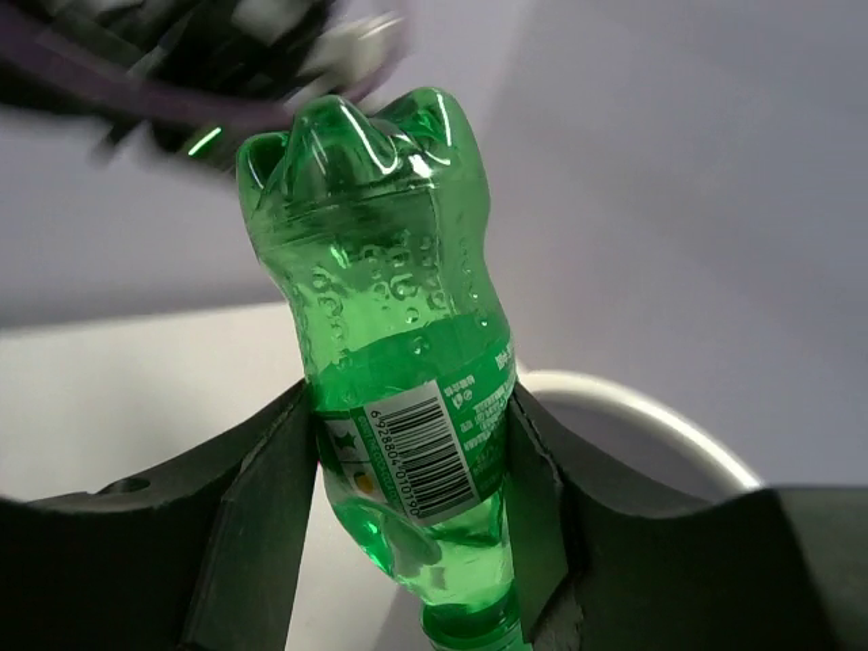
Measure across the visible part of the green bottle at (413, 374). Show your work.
Real span: about 5.0 cm
Opposite edges: (309, 391), (513, 359)
Apparent span = sqrt((513 - 309)^2 + (391 - 359)^2) = 206 px
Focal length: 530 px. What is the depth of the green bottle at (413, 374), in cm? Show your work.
Distance from the camera = focal length * real span / apparent span = 530 * 5.0 / 206 = 12.9 cm
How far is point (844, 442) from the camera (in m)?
0.564
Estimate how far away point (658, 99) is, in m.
0.657
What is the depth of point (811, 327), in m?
0.571
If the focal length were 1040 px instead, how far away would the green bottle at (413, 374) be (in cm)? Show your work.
Distance from the camera = focal length * real span / apparent span = 1040 * 5.0 / 206 = 25.2 cm
